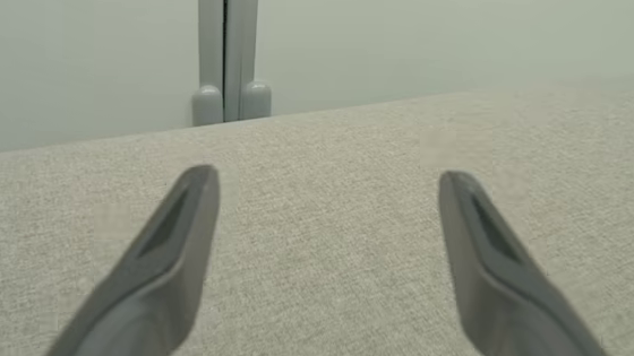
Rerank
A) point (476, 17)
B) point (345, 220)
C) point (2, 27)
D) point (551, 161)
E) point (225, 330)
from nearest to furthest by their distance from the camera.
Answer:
point (225, 330), point (345, 220), point (551, 161), point (2, 27), point (476, 17)

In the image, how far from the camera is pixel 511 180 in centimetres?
33.2

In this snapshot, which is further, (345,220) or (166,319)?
(345,220)

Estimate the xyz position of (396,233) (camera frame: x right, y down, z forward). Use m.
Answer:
(0.039, 0.027, 0.273)

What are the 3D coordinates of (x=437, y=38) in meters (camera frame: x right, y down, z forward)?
(0.182, -0.211, 0.829)

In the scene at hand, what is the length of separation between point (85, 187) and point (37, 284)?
0.254 feet

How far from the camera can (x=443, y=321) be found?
0.23 metres

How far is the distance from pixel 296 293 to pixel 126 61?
1.675 feet

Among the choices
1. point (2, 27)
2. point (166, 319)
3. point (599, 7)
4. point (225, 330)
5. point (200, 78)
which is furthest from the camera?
point (599, 7)

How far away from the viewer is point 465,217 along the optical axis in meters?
0.10

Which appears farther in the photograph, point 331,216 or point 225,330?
point 331,216

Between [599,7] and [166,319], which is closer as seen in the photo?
[166,319]

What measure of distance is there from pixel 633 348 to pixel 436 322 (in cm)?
8.2

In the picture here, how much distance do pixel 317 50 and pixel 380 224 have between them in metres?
0.52

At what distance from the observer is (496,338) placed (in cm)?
8.4

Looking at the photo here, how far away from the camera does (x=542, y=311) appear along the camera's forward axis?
78 mm

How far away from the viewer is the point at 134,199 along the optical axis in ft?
0.92

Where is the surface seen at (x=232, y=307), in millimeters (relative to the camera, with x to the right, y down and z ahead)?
(-34, 52, 222)

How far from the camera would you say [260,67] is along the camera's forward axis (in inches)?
28.82

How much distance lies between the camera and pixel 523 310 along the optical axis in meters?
0.08

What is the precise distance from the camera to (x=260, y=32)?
705 millimetres

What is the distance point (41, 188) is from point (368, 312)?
0.593ft

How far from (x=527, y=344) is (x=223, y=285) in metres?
0.17
